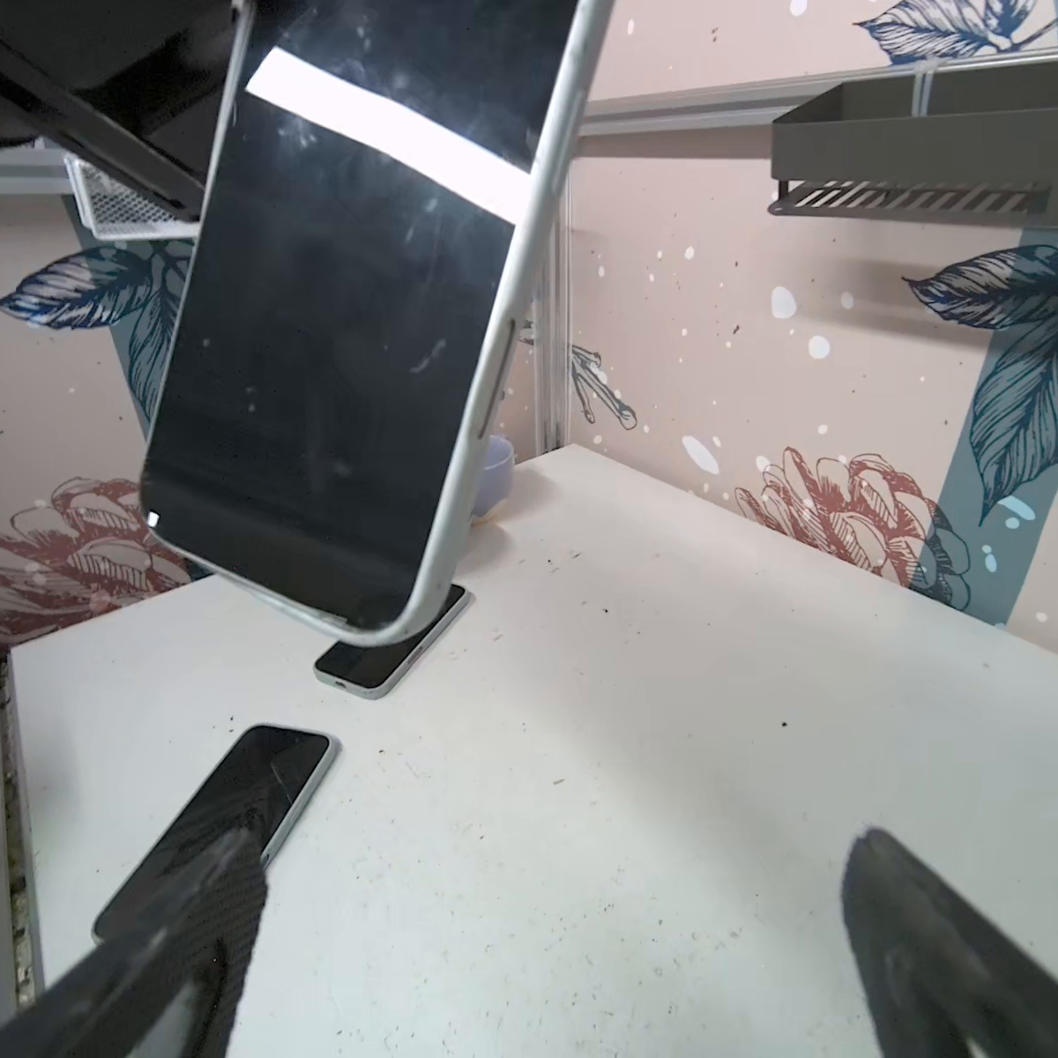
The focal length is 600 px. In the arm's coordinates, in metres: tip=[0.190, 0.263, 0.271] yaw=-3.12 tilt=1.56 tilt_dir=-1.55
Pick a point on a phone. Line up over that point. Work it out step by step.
Phone: pixel (397, 122)
Going straight down, the gripper lands: below the picture
Gap right in the picture ≈ -0.028 m
Gap up in the picture ≈ 0.071 m
Picture right, in the arm's axes = (cos(yaw), sin(yaw)) = (cos(-3.12), sin(-3.12)) = (-1.000, -0.022)
Picture up, in the arm's axes = (-sin(yaw), cos(yaw)) = (0.022, -1.000)
Move = gap right × picture right + gap up × picture up = -0.028 × (-1.000, -0.022) + 0.071 × (0.022, -1.000) = (0.030, -0.070) m
New position = tip + move = (0.190, 0.263) + (0.030, -0.070) = (0.220, 0.193) m
Length of the move = √(0.030² + (-0.070)²) = 0.076 m
Lined up to begin with (within 0.02 m)? 0.076 ≥ 0.02, so no
